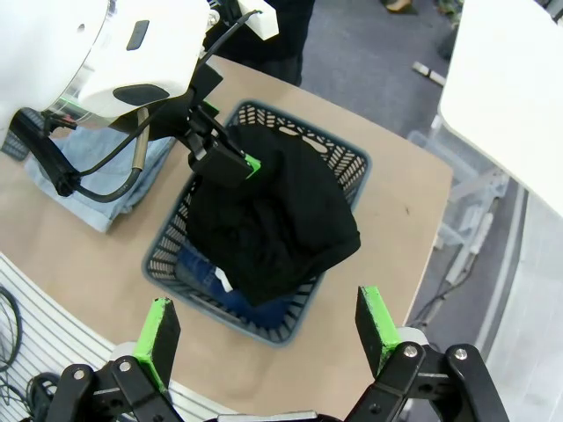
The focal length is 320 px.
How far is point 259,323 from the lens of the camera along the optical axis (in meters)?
0.49

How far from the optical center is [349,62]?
5.669ft

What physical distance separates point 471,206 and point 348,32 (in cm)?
131.3

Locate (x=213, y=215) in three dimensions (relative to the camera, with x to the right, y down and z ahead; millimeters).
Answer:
(-81, -4, 376)

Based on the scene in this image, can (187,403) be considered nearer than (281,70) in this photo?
Yes

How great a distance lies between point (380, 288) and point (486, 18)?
1013 millimetres

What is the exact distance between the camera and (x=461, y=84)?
67.8cm

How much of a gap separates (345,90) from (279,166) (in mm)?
1498

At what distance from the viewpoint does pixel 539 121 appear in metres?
0.69

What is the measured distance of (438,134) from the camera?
1515 millimetres

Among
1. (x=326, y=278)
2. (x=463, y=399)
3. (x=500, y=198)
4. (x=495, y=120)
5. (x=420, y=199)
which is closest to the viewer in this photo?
(x=463, y=399)

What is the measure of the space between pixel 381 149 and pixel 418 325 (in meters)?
1.15

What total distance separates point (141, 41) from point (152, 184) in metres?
0.43

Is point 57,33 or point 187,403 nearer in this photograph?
point 57,33

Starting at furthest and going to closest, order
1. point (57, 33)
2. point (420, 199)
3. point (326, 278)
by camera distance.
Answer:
point (420, 199), point (326, 278), point (57, 33)

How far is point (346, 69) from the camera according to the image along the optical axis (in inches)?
67.49

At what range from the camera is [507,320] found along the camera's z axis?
133.6 cm

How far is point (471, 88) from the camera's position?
68.0 cm

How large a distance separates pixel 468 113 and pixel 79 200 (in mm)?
869

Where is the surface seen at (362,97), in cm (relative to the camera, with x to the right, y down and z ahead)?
(46.1, -68.6, 167.3)

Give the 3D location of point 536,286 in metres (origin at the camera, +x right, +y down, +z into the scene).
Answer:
(1.320, 0.348, 1.248)

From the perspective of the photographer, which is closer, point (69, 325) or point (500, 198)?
point (69, 325)

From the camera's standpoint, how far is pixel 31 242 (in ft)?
1.64
